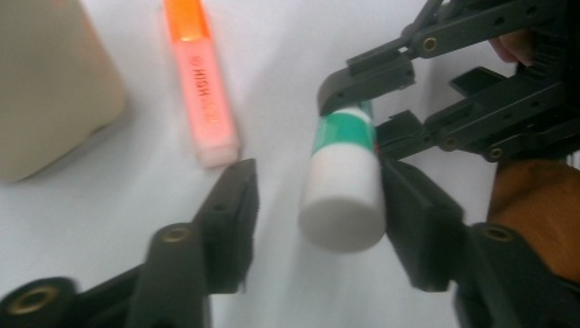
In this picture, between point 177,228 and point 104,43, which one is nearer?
point 177,228

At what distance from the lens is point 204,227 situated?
72mm

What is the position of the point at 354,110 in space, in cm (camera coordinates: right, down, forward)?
(2.7, -2.3, 12.6)

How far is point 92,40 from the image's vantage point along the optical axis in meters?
0.121

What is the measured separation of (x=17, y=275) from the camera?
0.449 ft

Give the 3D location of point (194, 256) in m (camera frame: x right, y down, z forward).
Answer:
(-0.020, 0.019, 0.062)

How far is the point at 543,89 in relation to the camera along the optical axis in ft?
0.391

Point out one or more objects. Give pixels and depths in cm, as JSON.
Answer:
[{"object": "orange highlighter", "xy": [205, 89], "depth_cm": 17.1}, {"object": "white cap", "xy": [342, 205], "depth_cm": 8.0}, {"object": "beige square cup", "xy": [48, 89], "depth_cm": 11.6}]

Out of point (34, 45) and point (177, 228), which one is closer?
point (177, 228)

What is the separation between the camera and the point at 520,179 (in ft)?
0.941

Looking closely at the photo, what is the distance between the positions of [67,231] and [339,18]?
0.225m

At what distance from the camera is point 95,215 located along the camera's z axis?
151 millimetres

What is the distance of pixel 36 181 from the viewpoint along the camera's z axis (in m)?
0.151

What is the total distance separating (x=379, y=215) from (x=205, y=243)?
4.7cm

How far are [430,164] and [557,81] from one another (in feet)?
0.297

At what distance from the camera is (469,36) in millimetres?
109

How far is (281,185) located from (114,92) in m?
0.100

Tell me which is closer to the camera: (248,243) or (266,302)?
(248,243)
